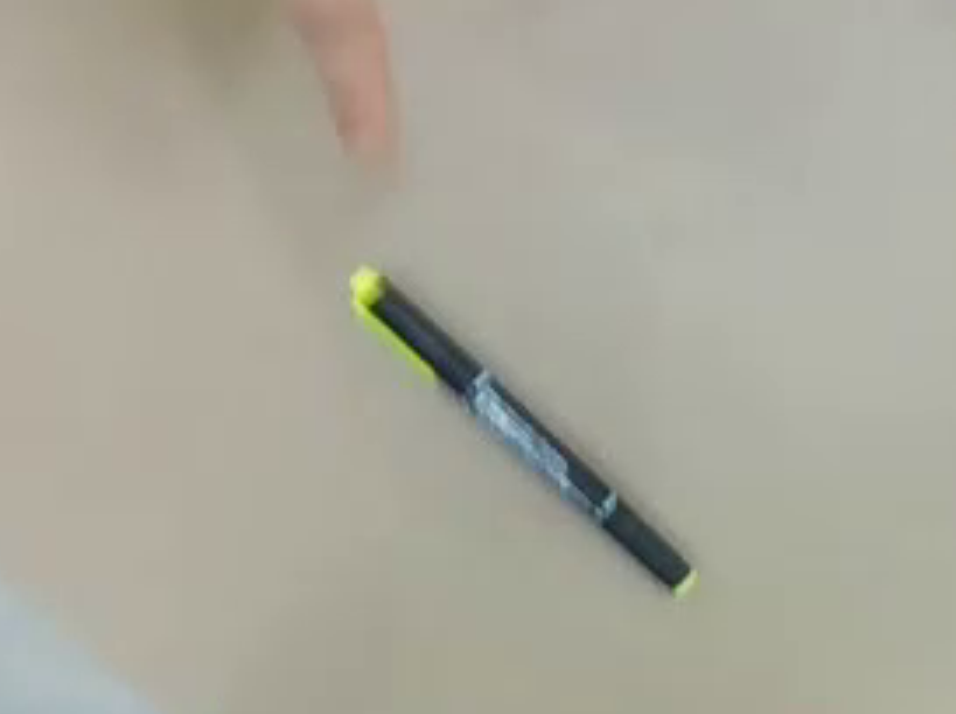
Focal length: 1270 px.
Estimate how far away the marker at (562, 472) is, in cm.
37.4
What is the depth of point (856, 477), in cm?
36.9
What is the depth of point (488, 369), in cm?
37.5
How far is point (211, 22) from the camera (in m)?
0.375
